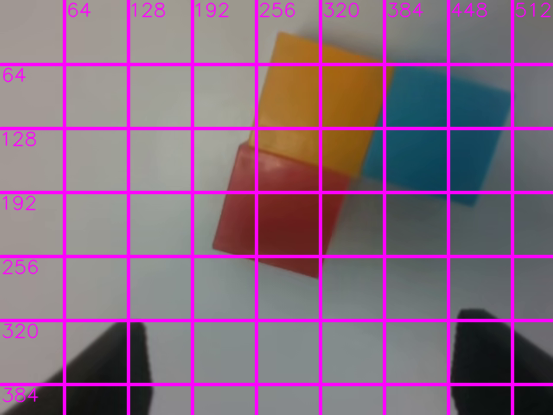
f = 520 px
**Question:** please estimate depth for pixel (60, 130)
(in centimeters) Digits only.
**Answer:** 22.8

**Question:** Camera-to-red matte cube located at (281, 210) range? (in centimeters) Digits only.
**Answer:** 18.7

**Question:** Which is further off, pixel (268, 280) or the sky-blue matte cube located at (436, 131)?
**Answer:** pixel (268, 280)

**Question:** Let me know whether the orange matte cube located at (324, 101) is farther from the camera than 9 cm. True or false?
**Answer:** True

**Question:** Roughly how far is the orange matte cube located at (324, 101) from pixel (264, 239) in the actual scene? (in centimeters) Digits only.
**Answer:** 5.3

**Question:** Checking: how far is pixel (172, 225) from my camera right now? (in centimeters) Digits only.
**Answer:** 23.2

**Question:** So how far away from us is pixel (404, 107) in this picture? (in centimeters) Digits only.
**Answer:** 17.6

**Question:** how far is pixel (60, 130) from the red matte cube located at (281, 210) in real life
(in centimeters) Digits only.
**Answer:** 10.9

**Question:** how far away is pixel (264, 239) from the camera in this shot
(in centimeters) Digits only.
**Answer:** 18.9

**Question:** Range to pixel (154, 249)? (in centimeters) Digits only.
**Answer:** 23.5

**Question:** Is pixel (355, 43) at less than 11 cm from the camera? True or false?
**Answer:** False

